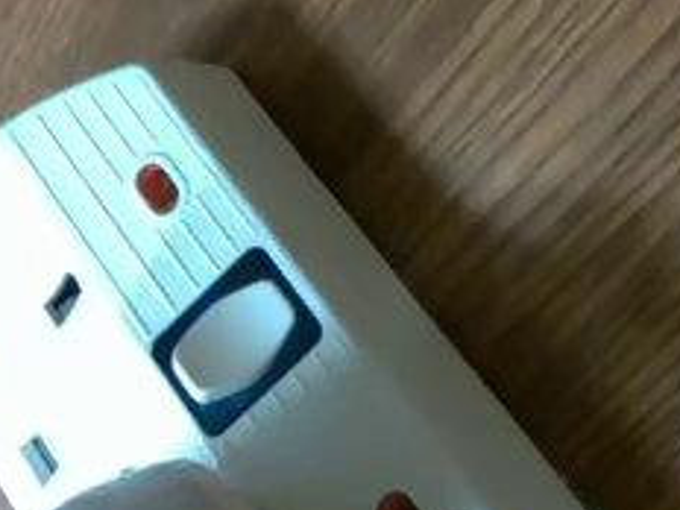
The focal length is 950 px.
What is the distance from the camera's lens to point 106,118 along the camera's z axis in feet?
0.442

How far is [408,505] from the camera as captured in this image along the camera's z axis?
110 millimetres

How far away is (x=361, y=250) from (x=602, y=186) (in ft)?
0.114

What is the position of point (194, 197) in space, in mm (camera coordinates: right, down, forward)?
(-18, -8, 128)

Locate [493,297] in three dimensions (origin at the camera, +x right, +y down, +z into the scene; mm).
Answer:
(21, 6, 124)

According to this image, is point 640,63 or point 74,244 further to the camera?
point 74,244

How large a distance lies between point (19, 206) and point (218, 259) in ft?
0.111

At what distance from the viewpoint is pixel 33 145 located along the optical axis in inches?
5.48

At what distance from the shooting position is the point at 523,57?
11.6cm

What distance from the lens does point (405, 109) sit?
129mm

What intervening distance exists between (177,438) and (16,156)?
4.7 centimetres

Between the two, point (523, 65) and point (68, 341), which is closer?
point (523, 65)

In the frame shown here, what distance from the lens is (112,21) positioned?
163 mm

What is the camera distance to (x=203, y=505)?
0.340 feet

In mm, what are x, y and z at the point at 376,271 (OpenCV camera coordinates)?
(5, 2, 129)

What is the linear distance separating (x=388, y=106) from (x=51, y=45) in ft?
0.237

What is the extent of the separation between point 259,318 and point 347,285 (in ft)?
0.038

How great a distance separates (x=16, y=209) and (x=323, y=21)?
51 millimetres

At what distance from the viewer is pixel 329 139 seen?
0.138 meters

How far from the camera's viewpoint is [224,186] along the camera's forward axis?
12.6 cm
